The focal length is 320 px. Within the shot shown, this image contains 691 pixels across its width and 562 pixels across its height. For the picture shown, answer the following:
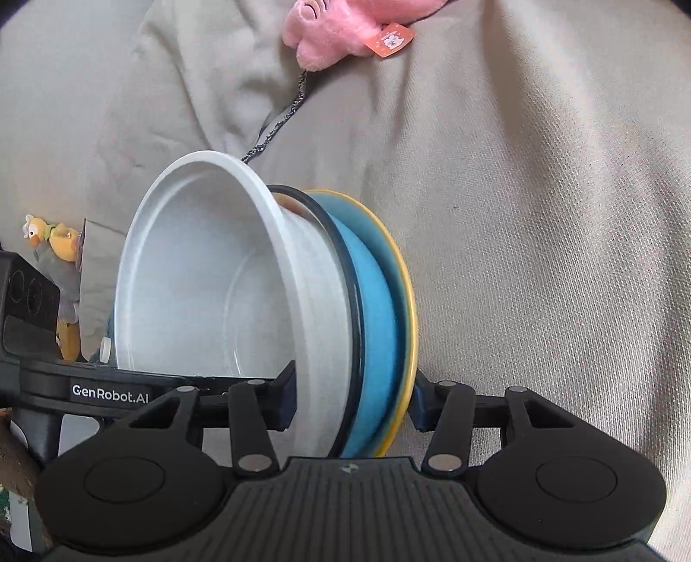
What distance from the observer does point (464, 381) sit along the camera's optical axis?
141 millimetres

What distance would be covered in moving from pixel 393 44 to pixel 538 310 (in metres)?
0.26

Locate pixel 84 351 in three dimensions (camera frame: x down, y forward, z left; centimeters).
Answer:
(29.1, 114.7, 129.0)

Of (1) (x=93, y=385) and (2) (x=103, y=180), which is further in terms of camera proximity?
(2) (x=103, y=180)

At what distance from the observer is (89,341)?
1.06 m

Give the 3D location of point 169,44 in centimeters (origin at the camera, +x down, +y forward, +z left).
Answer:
(-33.4, 28.7, 24.6)

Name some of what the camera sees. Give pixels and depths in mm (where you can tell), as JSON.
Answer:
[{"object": "white bowl", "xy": [225, 276], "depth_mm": 151}, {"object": "blue plate", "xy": [380, 320]}, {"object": "pink plush toy", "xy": [332, 39], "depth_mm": 258}]

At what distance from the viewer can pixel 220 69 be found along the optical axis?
0.33 meters

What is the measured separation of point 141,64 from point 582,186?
0.53m

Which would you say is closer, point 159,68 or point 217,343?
point 217,343

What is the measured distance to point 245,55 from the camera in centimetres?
32.2

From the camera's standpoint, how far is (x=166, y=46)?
11.42 inches

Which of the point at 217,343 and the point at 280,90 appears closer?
the point at 217,343

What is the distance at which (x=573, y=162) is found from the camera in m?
0.11

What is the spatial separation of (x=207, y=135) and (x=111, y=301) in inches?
27.79

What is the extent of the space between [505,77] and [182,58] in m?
0.40

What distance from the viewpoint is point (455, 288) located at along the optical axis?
0.15m

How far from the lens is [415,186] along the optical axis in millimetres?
186
